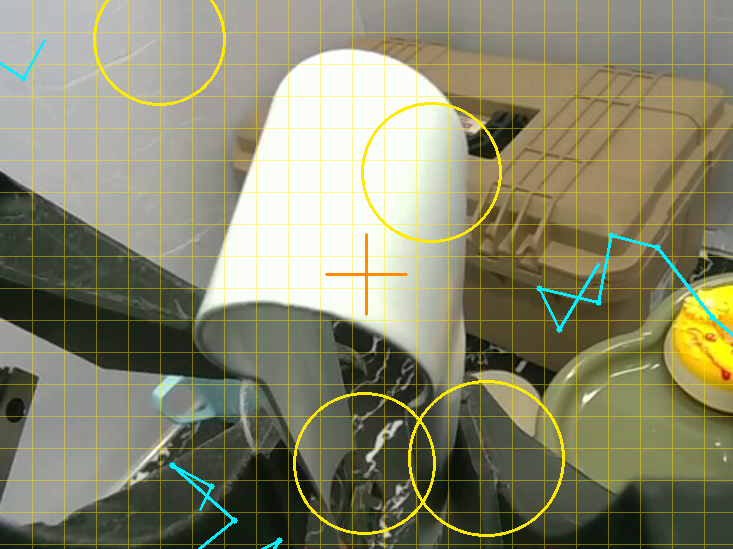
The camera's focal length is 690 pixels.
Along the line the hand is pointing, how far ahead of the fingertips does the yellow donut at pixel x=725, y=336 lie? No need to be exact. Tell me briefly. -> The yellow donut at pixel x=725, y=336: 4 in.
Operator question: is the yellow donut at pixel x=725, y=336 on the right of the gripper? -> Yes
